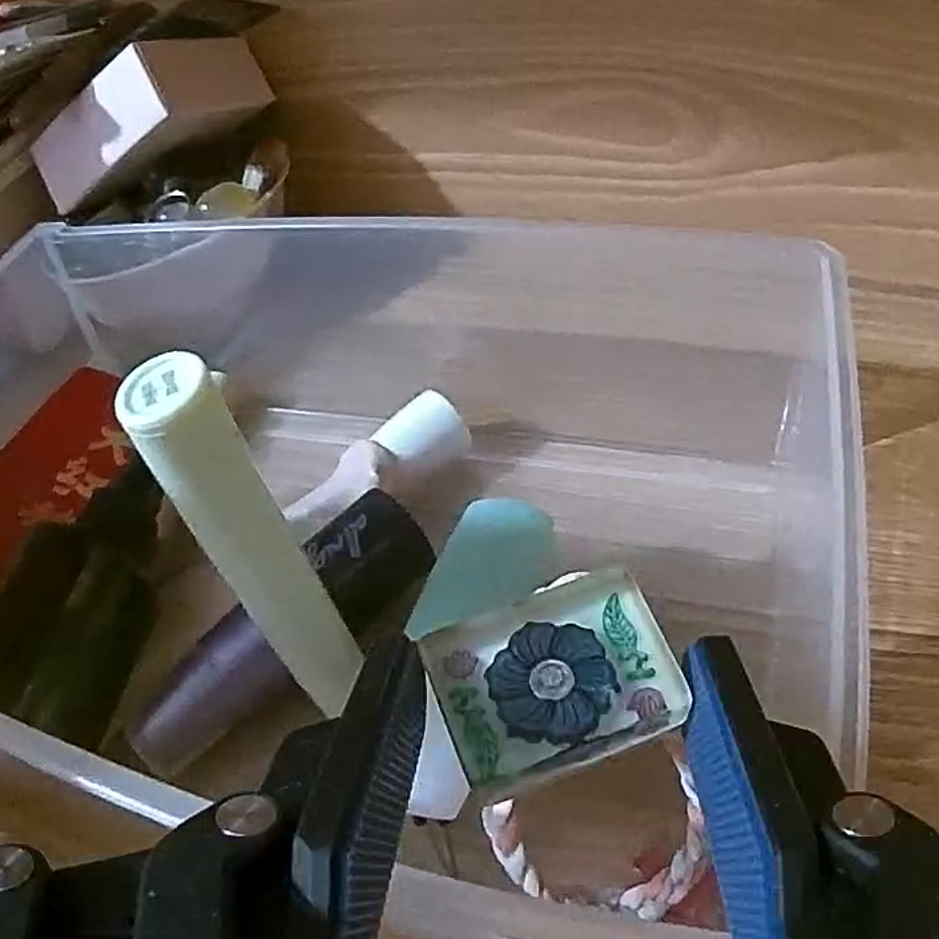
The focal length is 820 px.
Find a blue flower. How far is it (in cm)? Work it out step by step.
Location: (548, 682)
Opposite edges: (509, 732), (593, 634)
Span in pixels = √((593 - 509)² + (732 - 634)²) = 129 px
Physical span ≈ 1.9 cm
Distance = focal length · physical span / span in pixels = 820 · 1.9 / 129 = 12.1 cm
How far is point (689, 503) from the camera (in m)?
0.233
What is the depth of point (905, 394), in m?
0.257
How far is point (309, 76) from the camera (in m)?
0.300
